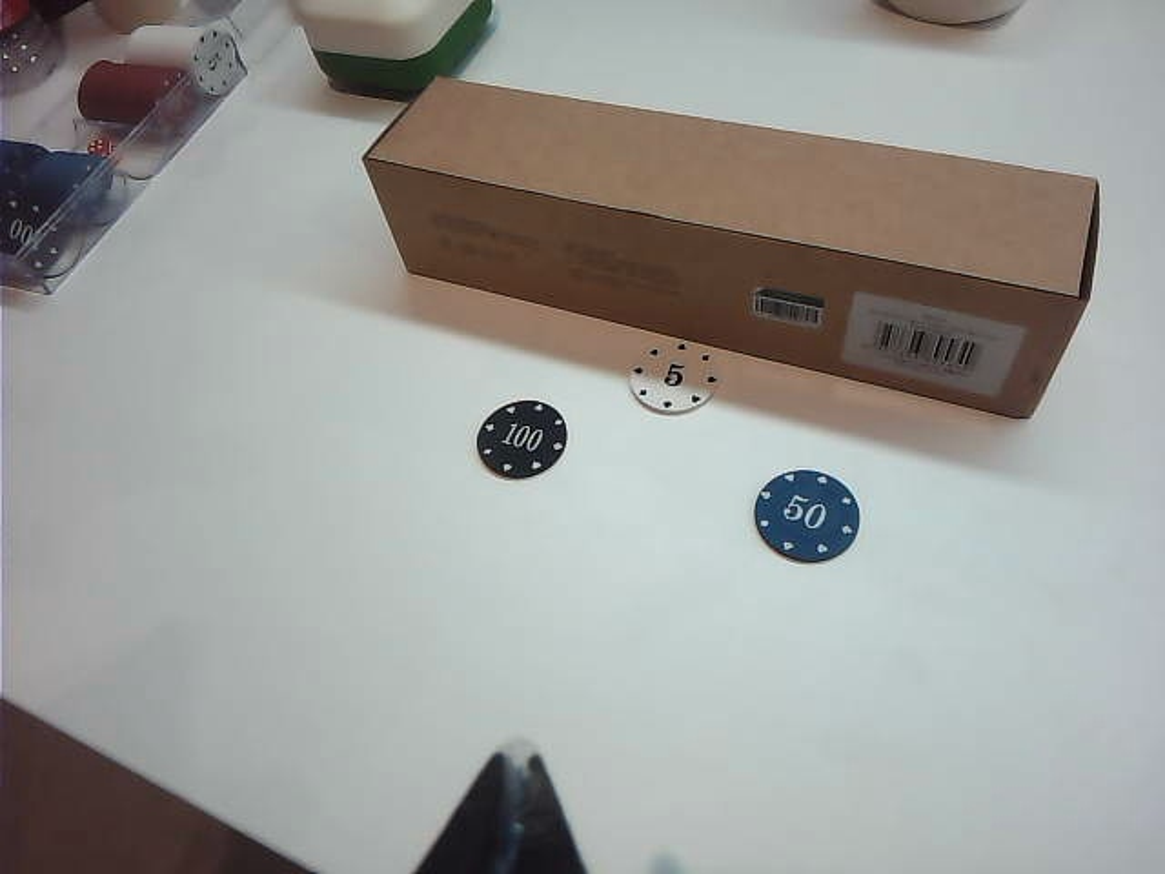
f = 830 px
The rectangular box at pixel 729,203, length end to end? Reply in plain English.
The longest measurement of the rectangular box at pixel 729,203 is around 289 millimeters.
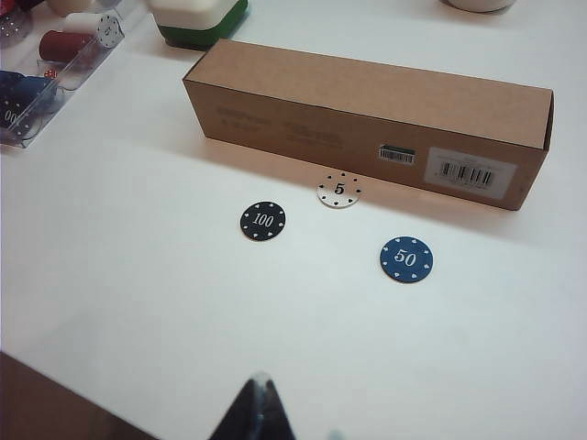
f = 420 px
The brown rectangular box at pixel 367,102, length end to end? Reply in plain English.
The longest measurement of the brown rectangular box at pixel 367,102 is around 287 millimeters.
